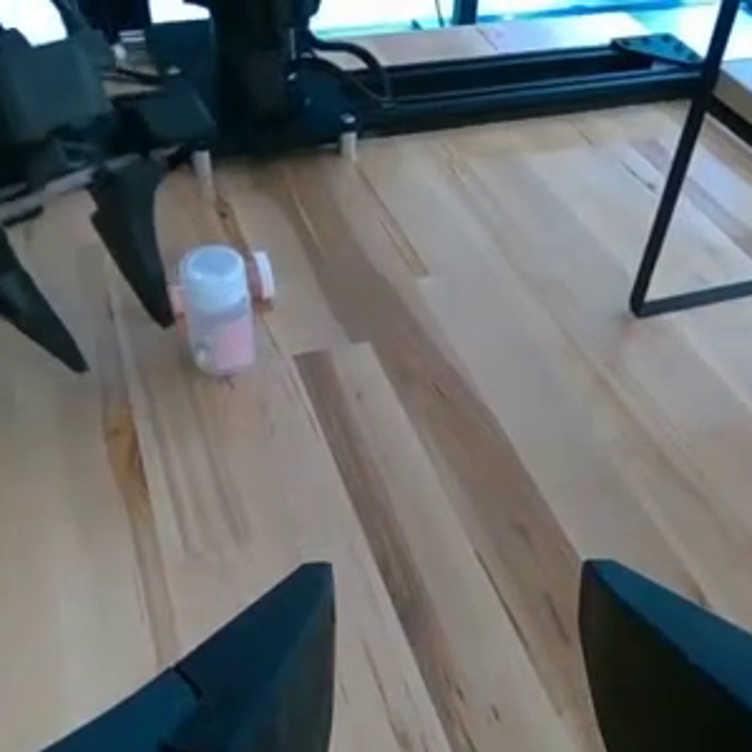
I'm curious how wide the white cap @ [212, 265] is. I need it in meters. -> 0.032
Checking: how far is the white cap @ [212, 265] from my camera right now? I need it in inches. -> 15.8
